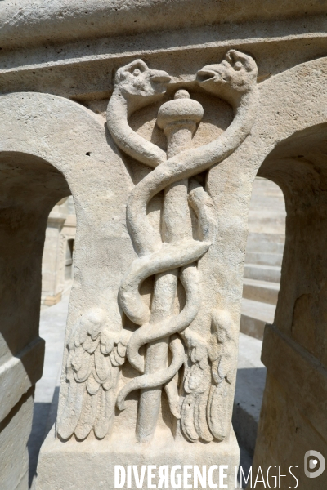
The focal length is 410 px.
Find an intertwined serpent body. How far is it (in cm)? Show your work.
Location: (149, 189)
Opposite edges: (122, 407), (203, 69)
Span in the image = √((203 − 122)² + (407 − 69)²) = 348 px
True span ≈ 54.1 cm
Distance from the camera = focal length × true span ÷ span in the image = 410 × 54.1 ÷ 348 = 63.7 cm
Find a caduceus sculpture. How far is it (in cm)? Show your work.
Location: (163, 259)
Opposite edges: (141, 438), (206, 66)
Span in the image = √((206 − 141)² + (438 − 66)²) = 378 px
True span ≈ 59.0 cm
Distance from the camera = focal length × true span ÷ span in the image = 410 × 59.0 ÷ 378 = 64.0 cm
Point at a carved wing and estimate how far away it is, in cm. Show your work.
Location: (92, 376)
Opposite edges: (82, 438), (100, 309)
Span in the image = √((100 − 82)² + (438 − 309)²) = 130 px
True span ≈ 20.3 cm
Distance from the camera = focal length × true span ÷ span in the image = 410 × 20.3 ÷ 130 = 64.0 cm
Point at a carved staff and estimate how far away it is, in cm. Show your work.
Location: (173, 232)
Opposite edges: (144, 440), (183, 90)
Span in the image = √((183 − 144)² + (440 − 90)²) = 352 px
True span ≈ 55.3 cm
Distance from the camera = focal length × true span ÷ span in the image = 410 × 55.3 ÷ 352 = 64.4 cm
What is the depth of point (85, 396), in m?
0.643
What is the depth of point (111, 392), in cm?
64.1
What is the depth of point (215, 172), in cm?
64.2
